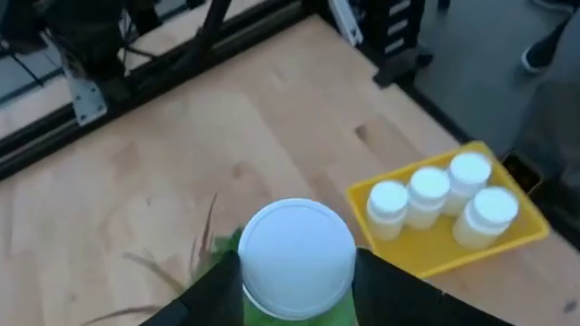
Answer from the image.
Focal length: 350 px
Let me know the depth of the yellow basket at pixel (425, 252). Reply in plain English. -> The z-distance from the camera to the yellow basket at pixel (425, 252) is 38.1 cm.
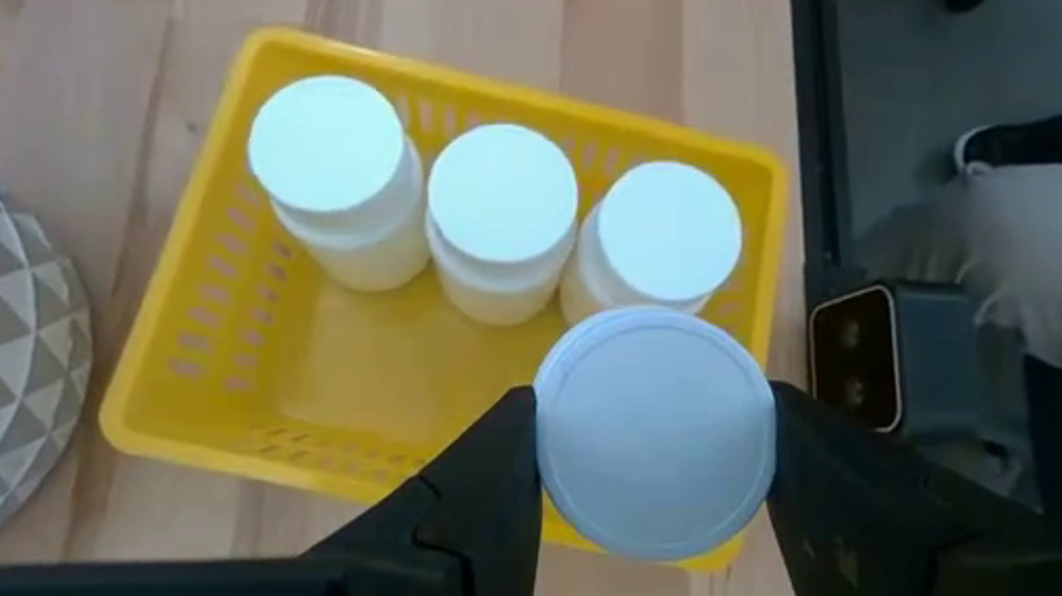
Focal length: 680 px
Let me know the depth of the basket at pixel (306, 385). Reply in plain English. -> The z-distance from the camera to the basket at pixel (306, 385) is 21.2 cm.
